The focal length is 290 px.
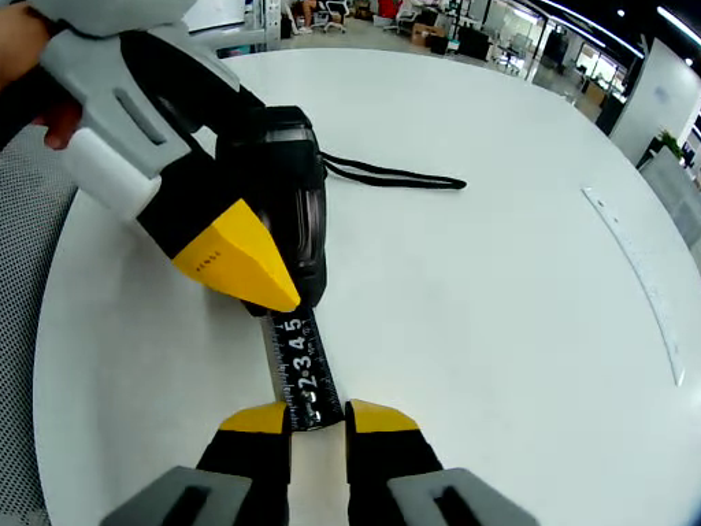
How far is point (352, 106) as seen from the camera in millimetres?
287

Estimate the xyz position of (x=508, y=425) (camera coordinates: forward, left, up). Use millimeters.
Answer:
(124, -90, -88)

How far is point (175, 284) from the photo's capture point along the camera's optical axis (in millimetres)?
146

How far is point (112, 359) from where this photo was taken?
0.370 feet

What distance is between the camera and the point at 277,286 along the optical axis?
10.0cm

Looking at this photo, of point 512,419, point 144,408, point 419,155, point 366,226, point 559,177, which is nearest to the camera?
point 144,408

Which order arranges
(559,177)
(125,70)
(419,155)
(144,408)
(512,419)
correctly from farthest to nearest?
1. (559,177)
2. (419,155)
3. (512,419)
4. (144,408)
5. (125,70)

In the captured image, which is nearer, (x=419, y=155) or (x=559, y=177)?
(x=419, y=155)

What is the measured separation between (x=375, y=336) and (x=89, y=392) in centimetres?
16.6

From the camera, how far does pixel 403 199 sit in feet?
0.68

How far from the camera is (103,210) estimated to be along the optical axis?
0.554 ft

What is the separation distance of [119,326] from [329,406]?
12.6 cm

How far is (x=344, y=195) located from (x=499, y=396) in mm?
164

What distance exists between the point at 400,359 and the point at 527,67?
18.920ft

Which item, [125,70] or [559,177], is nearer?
[125,70]

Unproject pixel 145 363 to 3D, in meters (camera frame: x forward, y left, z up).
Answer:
(0.117, 0.106, -0.053)

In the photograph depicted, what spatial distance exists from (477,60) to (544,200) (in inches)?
182.14

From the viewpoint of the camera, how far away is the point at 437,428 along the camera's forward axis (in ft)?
0.40

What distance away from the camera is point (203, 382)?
0.390 feet

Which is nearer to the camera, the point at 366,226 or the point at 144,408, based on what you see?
the point at 144,408

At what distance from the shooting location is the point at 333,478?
103 millimetres

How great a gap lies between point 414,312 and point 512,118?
396 mm

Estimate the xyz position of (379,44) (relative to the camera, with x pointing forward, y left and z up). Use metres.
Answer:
(2.914, -0.456, 2.775)
